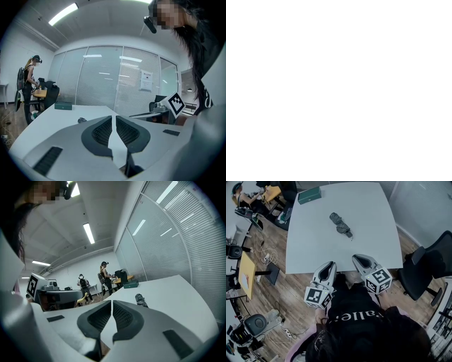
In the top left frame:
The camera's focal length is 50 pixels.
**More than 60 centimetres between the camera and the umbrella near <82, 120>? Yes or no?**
No

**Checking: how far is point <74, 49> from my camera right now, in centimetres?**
138.4 centimetres, roughly.

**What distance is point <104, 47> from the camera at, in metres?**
Close to 1.296 metres.

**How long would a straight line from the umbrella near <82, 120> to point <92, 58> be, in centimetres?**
approx 151.4 centimetres

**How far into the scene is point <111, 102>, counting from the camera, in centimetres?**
Looks like 123.3 centimetres.

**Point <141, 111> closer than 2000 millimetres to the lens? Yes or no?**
Yes

